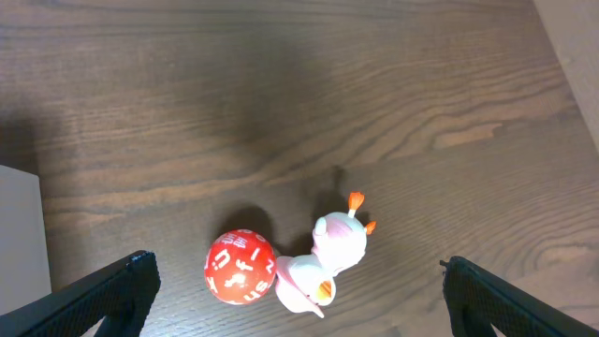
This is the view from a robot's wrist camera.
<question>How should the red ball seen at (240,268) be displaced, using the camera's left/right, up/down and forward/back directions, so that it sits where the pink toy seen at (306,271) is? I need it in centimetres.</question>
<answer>right 5.5, down 1.3, forward 2.9</answer>
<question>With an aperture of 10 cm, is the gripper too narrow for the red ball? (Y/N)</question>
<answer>N.</answer>
